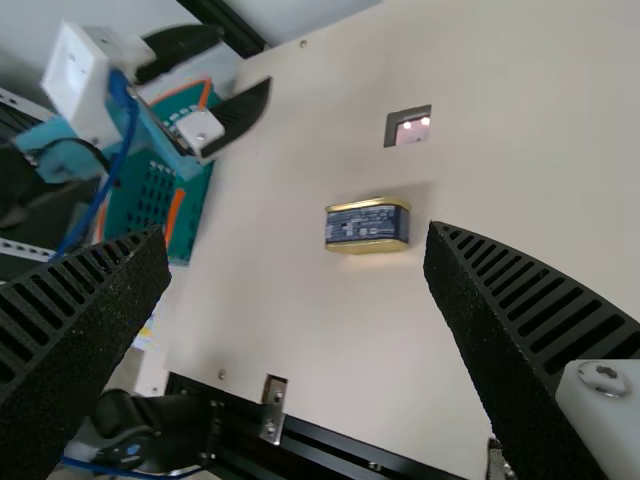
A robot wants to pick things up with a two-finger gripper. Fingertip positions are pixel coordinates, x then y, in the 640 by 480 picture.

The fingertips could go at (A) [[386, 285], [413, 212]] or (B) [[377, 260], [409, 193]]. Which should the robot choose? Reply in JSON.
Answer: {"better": "B", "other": "slips"}

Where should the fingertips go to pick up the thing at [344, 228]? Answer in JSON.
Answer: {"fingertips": [[370, 267], [373, 194]]}

